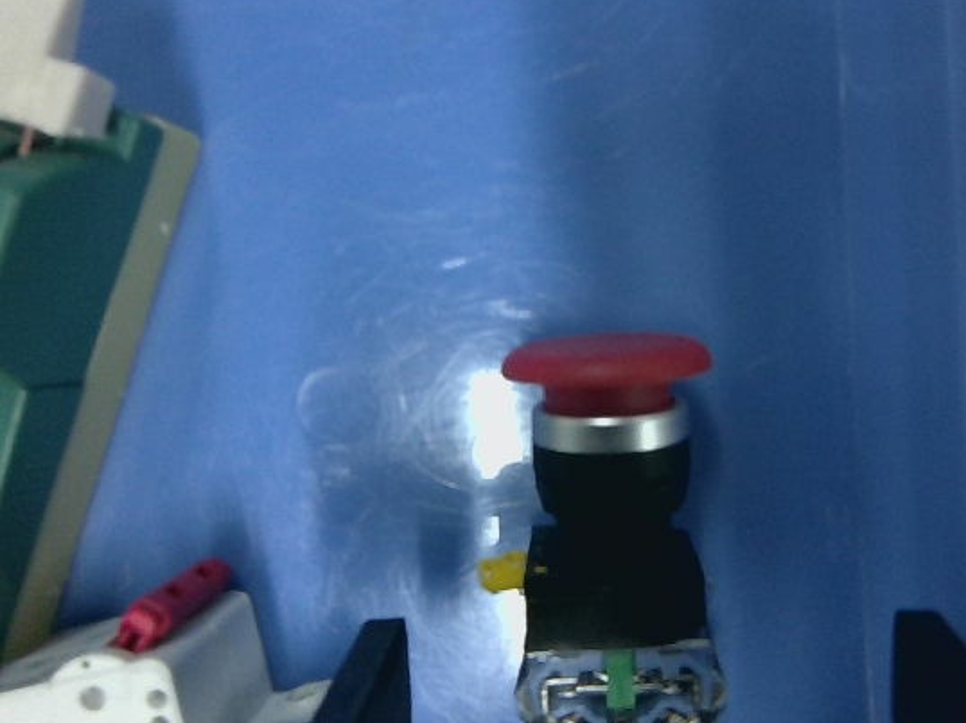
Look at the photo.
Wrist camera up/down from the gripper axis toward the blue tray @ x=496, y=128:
Up.
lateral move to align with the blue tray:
1.1 inches left.
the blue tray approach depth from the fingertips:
0.7 inches.
